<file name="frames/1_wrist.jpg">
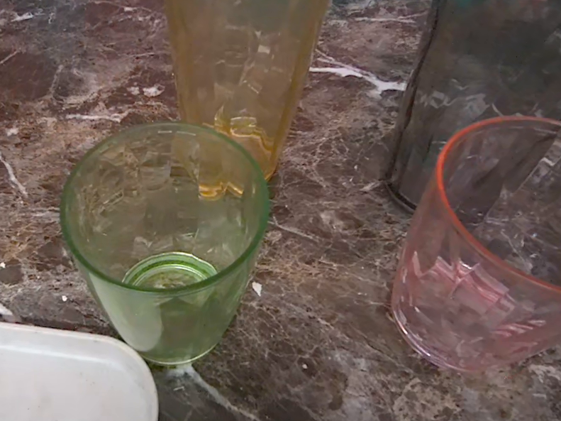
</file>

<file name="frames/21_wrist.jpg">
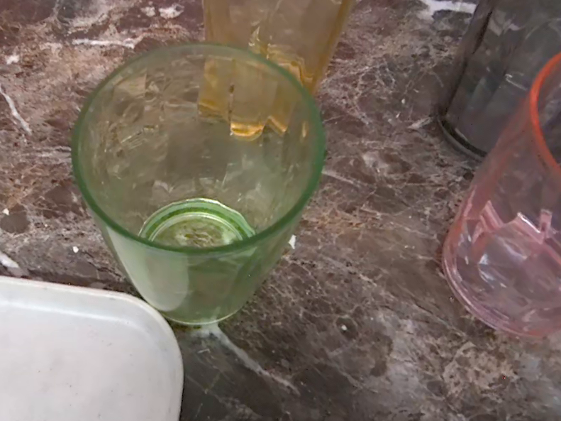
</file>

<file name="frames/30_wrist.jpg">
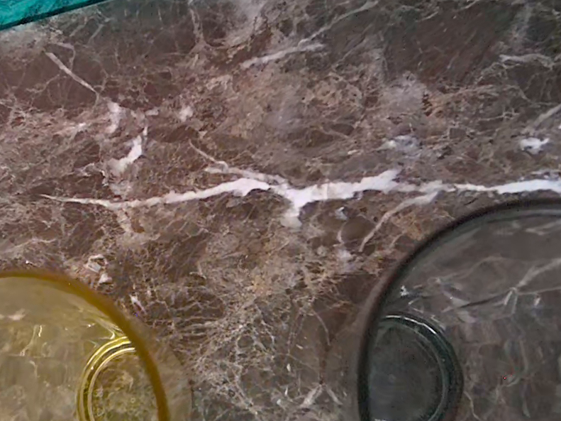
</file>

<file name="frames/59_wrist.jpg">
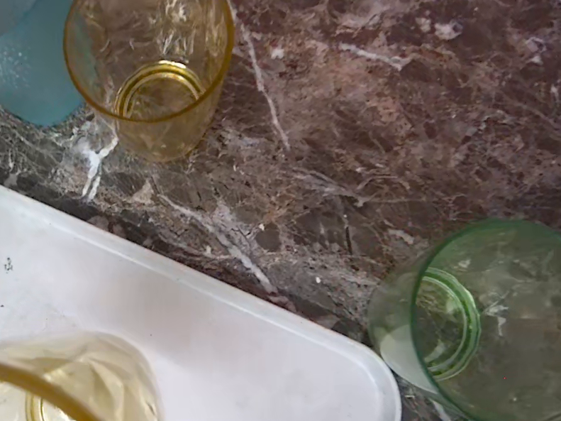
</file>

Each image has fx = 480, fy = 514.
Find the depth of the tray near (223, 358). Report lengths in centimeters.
28.9 centimeters
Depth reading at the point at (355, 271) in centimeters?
31.7 centimeters
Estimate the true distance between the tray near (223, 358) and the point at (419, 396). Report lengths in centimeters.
11.8 centimeters
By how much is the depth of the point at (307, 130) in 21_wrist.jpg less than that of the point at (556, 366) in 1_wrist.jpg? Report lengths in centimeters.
10.5 centimeters
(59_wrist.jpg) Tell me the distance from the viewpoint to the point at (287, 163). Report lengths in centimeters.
32.4 centimeters
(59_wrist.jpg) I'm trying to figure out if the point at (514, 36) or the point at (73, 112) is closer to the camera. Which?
the point at (73, 112)
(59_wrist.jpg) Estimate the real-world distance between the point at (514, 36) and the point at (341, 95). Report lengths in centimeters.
11.6 centimeters
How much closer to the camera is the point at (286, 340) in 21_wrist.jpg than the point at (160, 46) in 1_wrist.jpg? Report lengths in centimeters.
17.3 centimeters
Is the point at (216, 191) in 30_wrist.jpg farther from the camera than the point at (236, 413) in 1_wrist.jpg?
yes
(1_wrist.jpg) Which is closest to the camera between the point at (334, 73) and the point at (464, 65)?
the point at (464, 65)
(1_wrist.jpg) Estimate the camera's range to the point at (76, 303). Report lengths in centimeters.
24.9 centimeters
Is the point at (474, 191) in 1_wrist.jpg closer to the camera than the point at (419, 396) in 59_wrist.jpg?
yes
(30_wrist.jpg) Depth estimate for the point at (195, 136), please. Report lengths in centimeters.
27.6 centimeters
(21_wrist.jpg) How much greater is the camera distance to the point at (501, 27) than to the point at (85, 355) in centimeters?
3.7 centimeters
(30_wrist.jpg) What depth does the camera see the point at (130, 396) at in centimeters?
23.6 centimeters
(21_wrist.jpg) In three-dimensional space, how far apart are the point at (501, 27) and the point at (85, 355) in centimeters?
22.3 centimeters
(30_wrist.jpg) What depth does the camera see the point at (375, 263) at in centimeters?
26.4 centimeters
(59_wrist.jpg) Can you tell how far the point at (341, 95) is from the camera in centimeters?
33.9 centimeters
